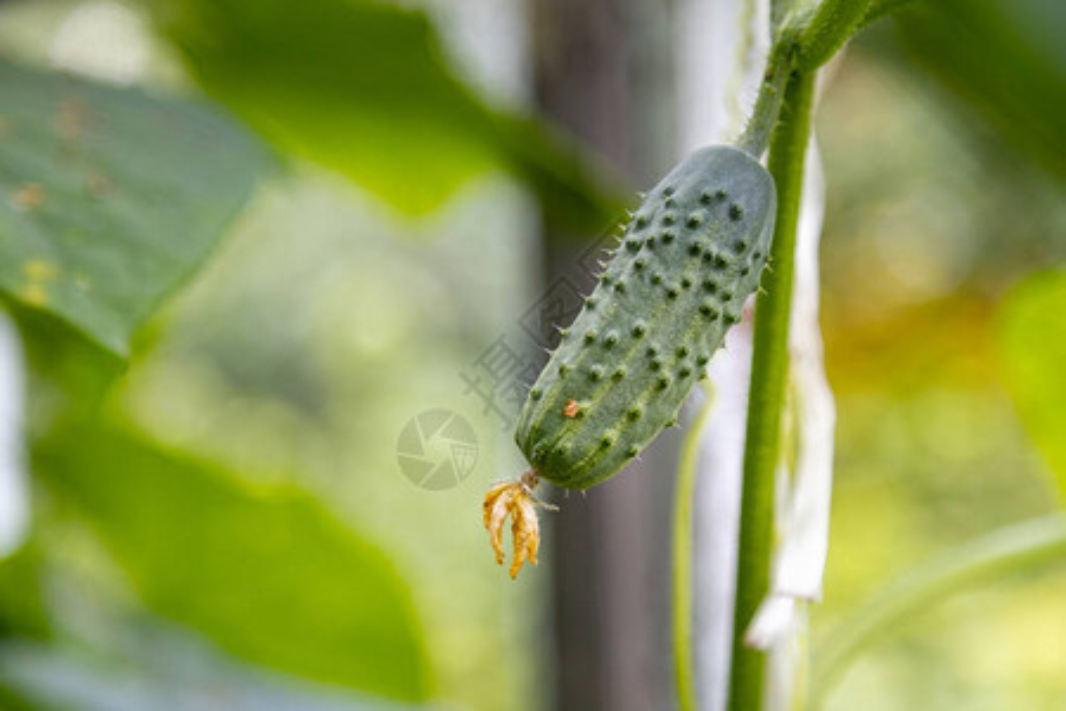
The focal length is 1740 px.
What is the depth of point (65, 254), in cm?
38.1
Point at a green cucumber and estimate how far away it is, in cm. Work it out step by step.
Location: (652, 318)
Endpoints: (550, 479), (752, 157)
Size in pixels = √((752 − 550)² + (479 − 157)²) = 380 px
Actual size ≈ 6.7 cm
Distance from the camera = focal length × actual size ÷ size in pixels = 1740 × 6.7 ÷ 380 = 30.7 cm
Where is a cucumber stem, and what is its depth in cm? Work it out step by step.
Location: (768, 98)
Endpoints: (752, 155), (790, 31)
Size in pixels = √((790 − 752)² + (155 − 31)²) = 130 px
Actual size ≈ 2.3 cm
Distance from the camera = focal length × actual size ÷ size in pixels = 1740 × 2.3 ÷ 130 = 30.8 cm
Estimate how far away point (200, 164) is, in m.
0.447
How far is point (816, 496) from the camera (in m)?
0.367
